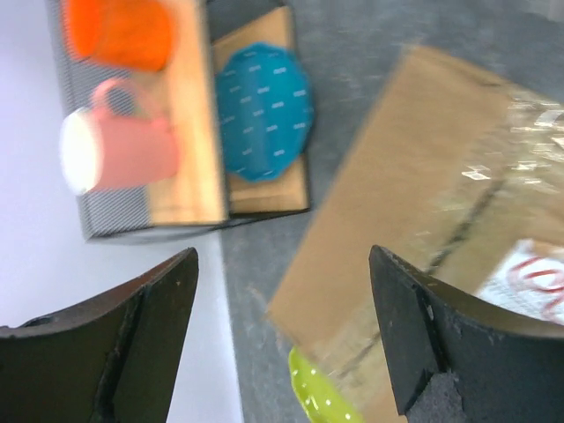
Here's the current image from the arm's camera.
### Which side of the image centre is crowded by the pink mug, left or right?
left

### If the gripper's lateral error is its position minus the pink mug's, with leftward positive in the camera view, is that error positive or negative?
negative

